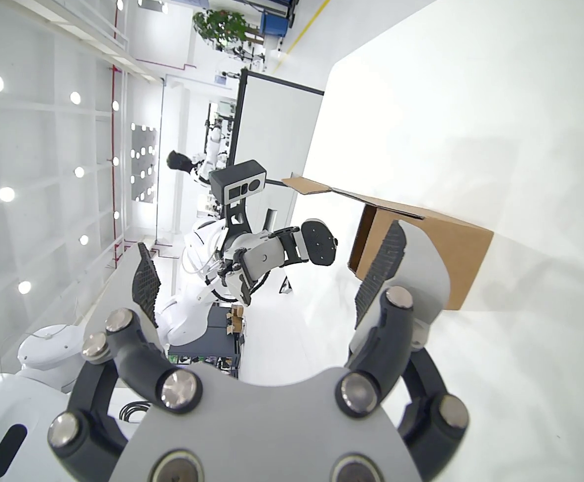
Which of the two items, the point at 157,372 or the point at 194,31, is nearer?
the point at 157,372

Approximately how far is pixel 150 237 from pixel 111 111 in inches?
123.77

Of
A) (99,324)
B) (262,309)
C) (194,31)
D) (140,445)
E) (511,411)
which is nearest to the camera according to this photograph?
(140,445)

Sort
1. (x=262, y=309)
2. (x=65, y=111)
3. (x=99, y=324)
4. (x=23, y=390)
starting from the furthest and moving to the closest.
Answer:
(x=65, y=111)
(x=262, y=309)
(x=23, y=390)
(x=99, y=324)

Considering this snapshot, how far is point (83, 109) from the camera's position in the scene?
407.0 cm

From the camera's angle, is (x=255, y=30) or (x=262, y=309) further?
(x=255, y=30)

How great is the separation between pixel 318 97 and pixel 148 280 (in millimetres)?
919

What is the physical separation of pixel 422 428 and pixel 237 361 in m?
4.32

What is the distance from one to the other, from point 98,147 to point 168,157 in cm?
444.9

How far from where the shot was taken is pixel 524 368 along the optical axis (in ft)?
0.57

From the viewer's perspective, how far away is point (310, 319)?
529 millimetres

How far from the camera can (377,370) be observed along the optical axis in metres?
0.06

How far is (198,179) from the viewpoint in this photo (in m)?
1.98

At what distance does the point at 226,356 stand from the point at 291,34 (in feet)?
17.38

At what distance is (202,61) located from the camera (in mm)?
4755

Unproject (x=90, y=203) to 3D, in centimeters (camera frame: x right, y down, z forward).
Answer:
(-431.8, -79.1, 464.7)

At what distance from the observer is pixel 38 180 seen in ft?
11.39

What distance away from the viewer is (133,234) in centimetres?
608.0

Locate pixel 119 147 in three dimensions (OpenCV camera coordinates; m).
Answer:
(-4.156, -2.219, 5.225)

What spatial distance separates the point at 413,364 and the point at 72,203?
6.12m

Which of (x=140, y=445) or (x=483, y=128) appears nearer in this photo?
(x=140, y=445)

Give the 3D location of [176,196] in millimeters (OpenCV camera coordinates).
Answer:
(-2998, -1138, 5872)

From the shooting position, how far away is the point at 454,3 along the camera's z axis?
249mm
